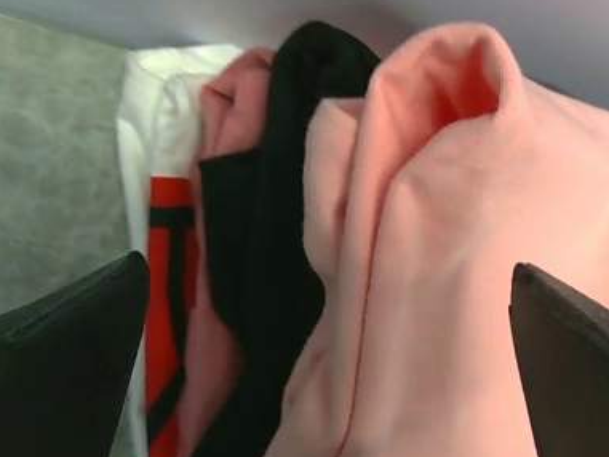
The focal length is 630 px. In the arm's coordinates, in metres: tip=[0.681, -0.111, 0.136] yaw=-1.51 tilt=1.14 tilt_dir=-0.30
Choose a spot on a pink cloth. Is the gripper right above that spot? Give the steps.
Pink cloth: at (467, 171)
Spot straight below the gripper: (327, 274)
Error right in the picture ≈ 0.023 m
Error up in the picture ≈ 0.024 m
Picture right, in the arm's axes = (cos(yaw), sin(yaw)) = (cos(-1.51), sin(-1.51)) = (0.061, -0.998)
Picture up, in the arm's axes = (-sin(yaw), cos(yaw)) = (0.998, 0.061)
Move = error right * picture right + error up * picture up = 0.023 * (0.061, -0.998) + 0.024 * (0.998, 0.061) = (0.025, -0.021) m
Target = tip + move = (0.681, -0.111) + (0.025, -0.021) = (0.706, -0.132) m
Distance to move = sqrt(0.025^2 + (-0.021)^2) = 0.033 m
Lined up (within 0.02 m)? 0.033 >= 0.02, so no
